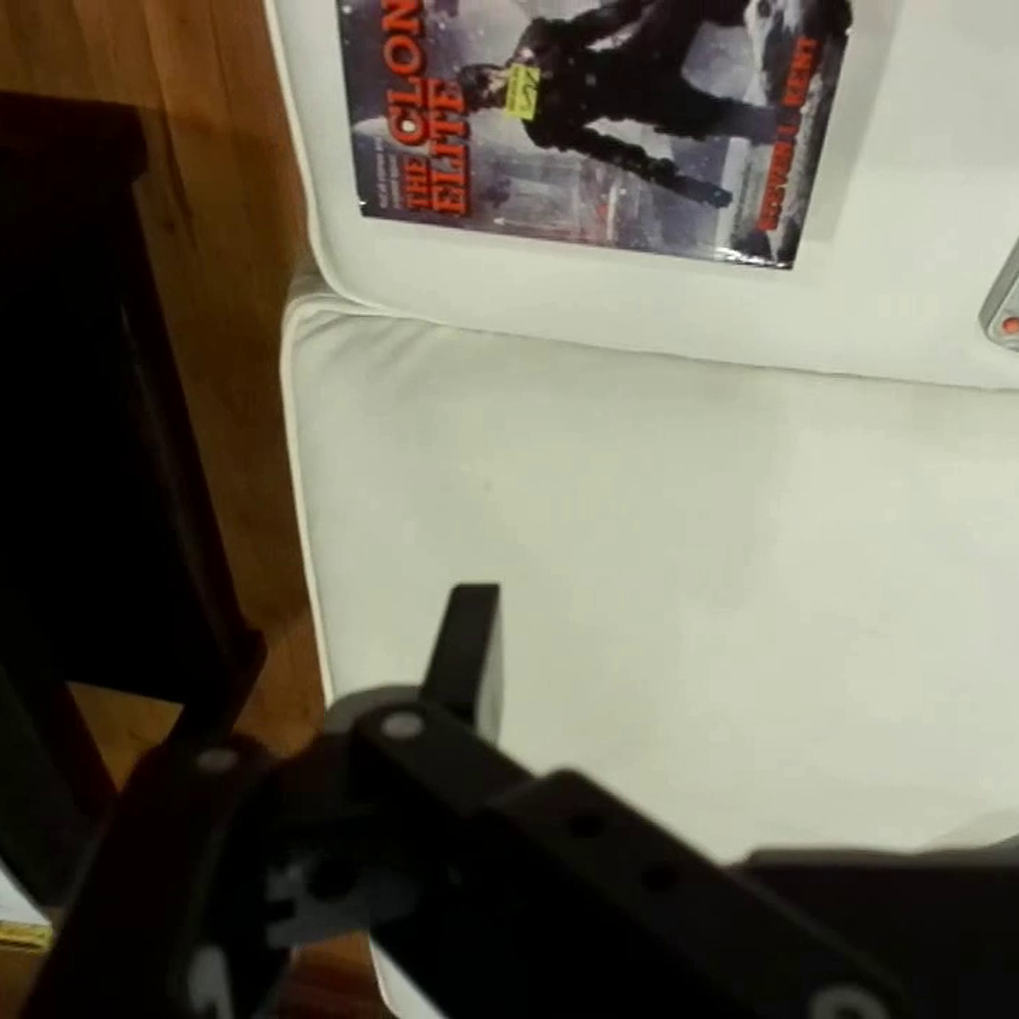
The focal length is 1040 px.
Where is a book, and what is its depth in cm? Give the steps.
Position in the image: (589, 122)
Edges: (351, 133), (824, 133)
Size in pixels = 824 - 351 = 473 px
Physical size ≈ 17.1 cm
Depth = focal length · physical size / size in pixels = 1040 · 17.1 / 473 = 37.6 cm
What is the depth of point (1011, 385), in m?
0.48
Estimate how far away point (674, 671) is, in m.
0.64
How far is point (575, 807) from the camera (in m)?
0.09
